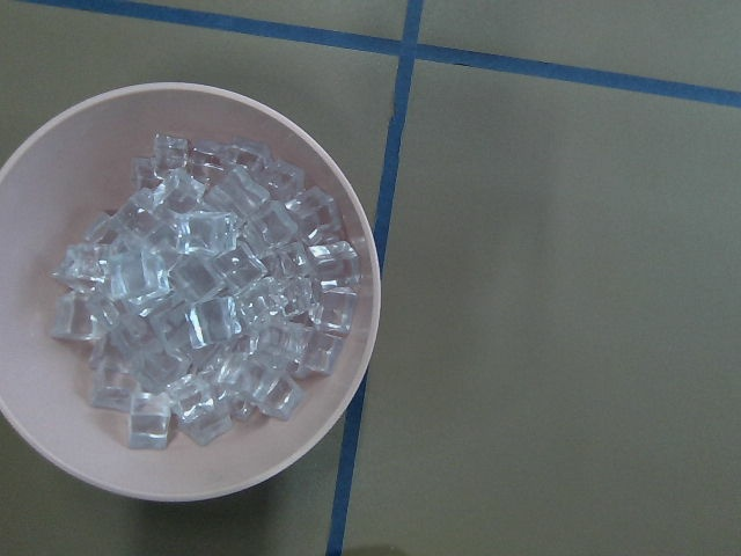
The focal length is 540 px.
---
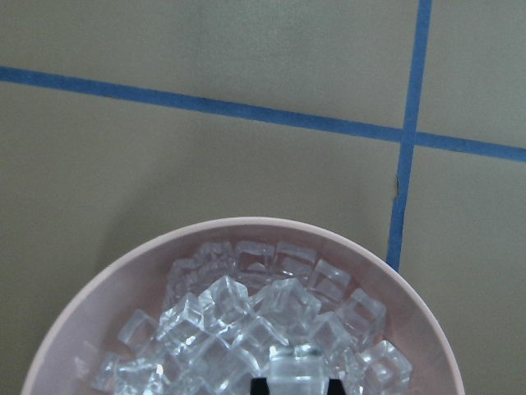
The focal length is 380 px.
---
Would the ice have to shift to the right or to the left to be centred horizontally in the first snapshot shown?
right

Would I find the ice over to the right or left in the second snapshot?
right

